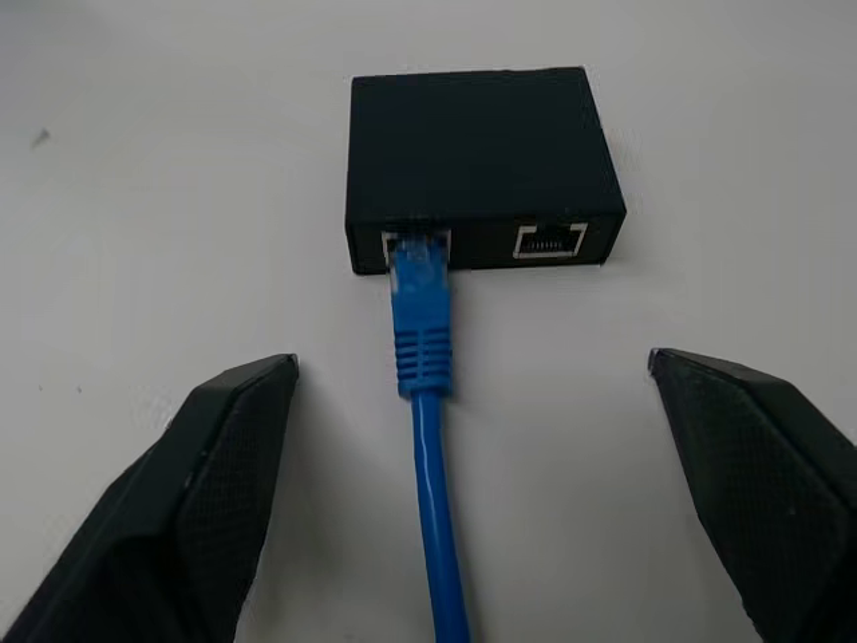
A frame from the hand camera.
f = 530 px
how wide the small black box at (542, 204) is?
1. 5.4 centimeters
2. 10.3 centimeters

1. 5.4 centimeters

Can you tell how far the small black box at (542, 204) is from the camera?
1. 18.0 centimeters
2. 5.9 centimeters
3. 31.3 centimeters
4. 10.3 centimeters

4. 10.3 centimeters

